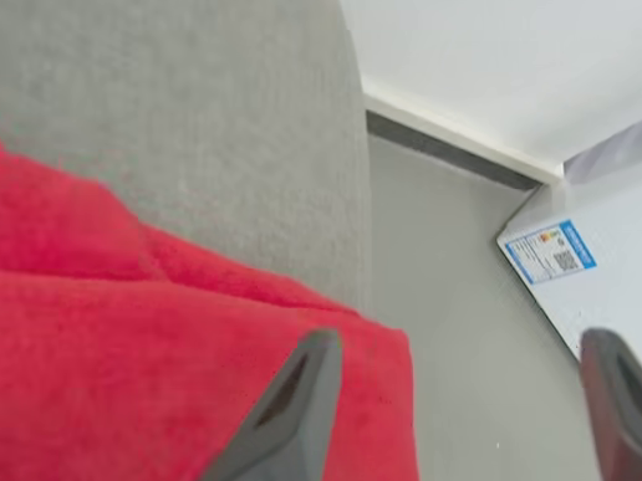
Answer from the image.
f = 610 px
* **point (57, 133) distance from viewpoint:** 0.212 meters
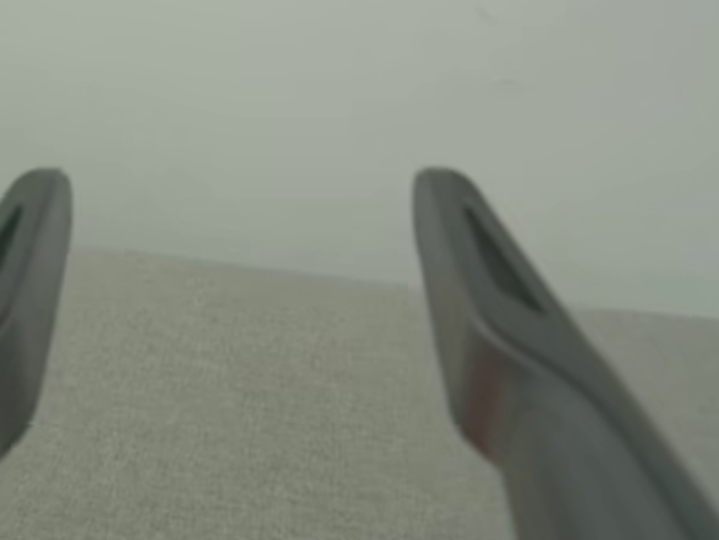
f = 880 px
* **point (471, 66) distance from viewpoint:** 0.627 meters
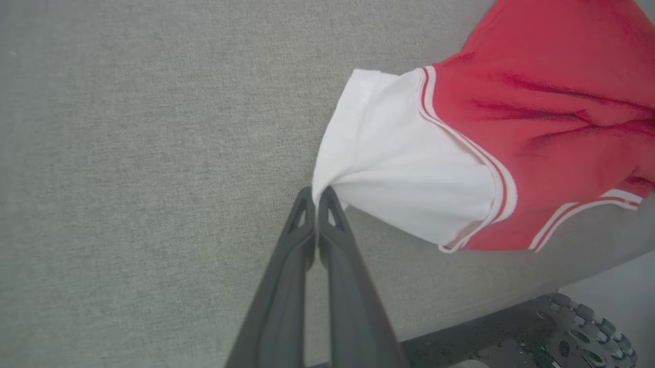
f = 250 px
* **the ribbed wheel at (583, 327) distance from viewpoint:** 0.390 meters
